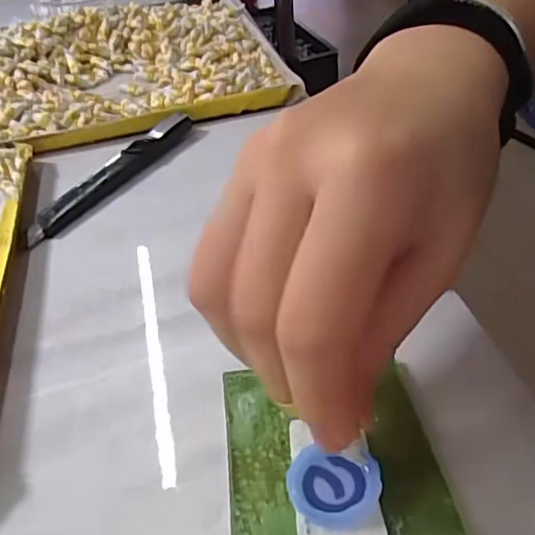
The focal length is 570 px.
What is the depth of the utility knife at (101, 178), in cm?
31.7
